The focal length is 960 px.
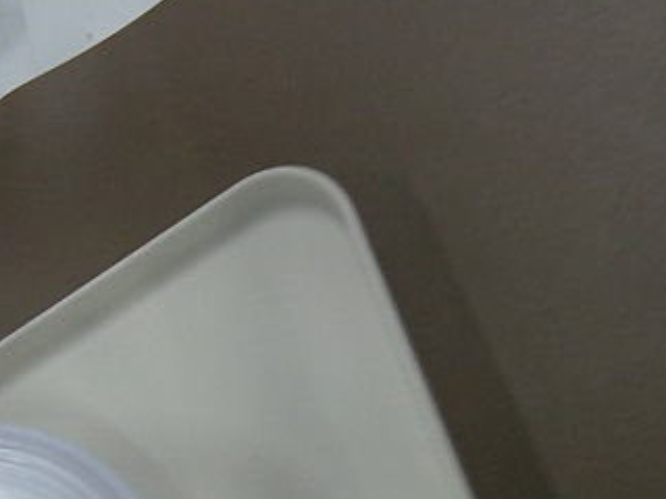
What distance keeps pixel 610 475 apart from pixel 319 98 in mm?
162

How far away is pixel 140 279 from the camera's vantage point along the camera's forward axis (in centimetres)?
34.2

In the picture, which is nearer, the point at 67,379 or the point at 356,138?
the point at 356,138

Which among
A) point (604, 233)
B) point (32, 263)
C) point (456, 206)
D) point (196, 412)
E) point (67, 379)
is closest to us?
point (604, 233)

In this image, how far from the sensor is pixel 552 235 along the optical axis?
0.279 metres

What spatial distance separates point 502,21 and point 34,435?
0.683 feet

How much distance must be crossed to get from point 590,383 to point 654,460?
2.6 cm

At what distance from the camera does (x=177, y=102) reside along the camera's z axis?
0.370m

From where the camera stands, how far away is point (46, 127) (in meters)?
0.399

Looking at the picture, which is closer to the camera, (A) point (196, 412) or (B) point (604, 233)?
(B) point (604, 233)

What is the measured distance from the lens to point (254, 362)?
1.027 feet

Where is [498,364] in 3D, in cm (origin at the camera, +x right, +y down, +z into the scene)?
(4.7, 3.3, 27.3)

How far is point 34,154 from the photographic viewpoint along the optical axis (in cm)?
39.8

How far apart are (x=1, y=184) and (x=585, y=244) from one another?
0.247 metres

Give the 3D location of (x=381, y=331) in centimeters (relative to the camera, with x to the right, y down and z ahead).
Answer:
(1.5, 2.5, 29.5)

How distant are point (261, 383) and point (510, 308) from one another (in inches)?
3.36

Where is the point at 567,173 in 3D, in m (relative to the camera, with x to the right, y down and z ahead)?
(0.068, -0.022, 0.284)

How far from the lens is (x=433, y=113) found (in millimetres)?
314

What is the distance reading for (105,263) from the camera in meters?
0.360

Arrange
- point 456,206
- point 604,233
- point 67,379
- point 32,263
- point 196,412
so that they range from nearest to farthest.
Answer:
1. point 604,233
2. point 456,206
3. point 196,412
4. point 67,379
5. point 32,263

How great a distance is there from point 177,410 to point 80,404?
44 mm

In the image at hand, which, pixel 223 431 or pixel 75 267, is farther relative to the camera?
pixel 75 267

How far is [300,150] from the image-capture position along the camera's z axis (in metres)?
0.334
